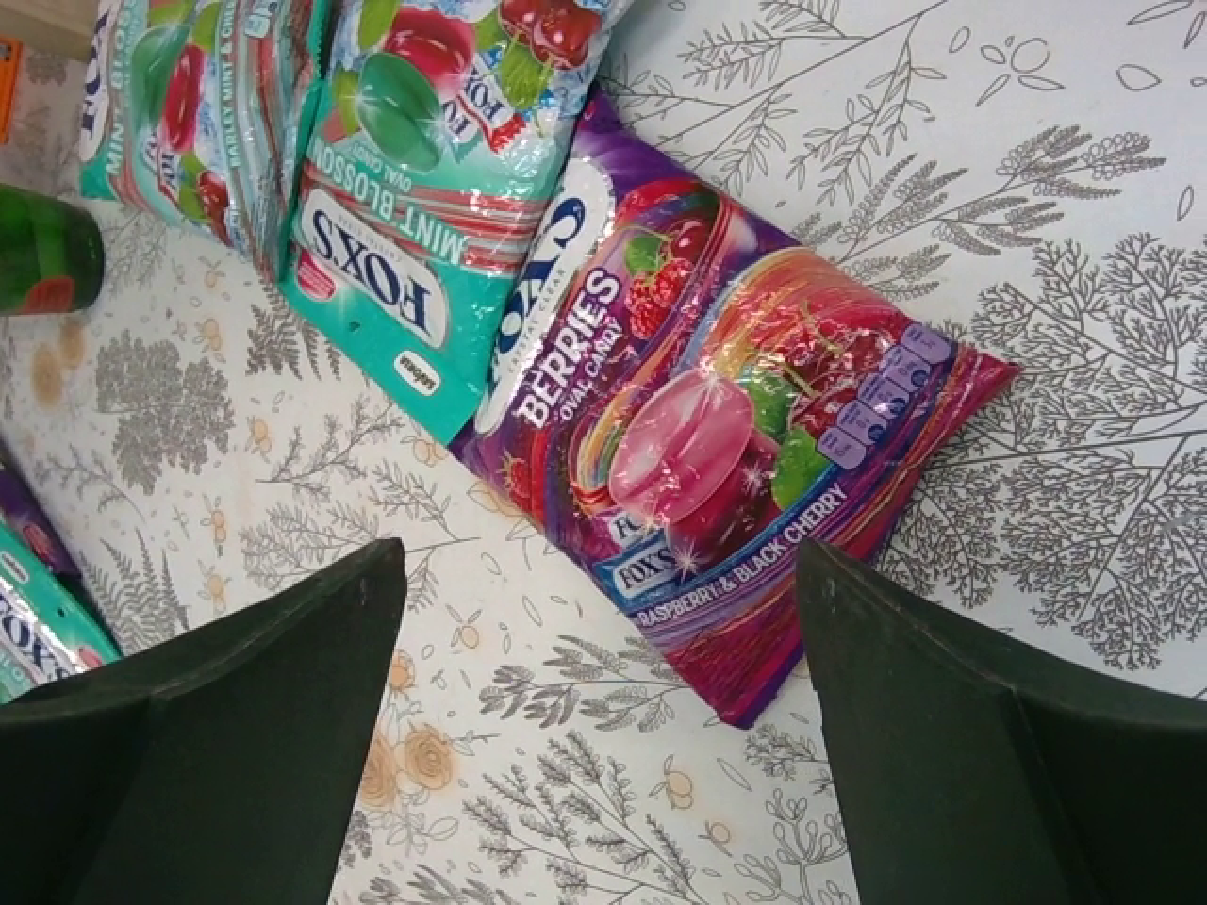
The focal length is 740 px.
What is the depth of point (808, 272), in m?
0.192
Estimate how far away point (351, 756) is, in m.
0.119
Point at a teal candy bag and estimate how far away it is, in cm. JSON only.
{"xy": [449, 104], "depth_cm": 23.4}
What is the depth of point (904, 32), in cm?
19.5
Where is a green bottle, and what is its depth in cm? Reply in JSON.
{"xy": [51, 253], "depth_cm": 38.5}
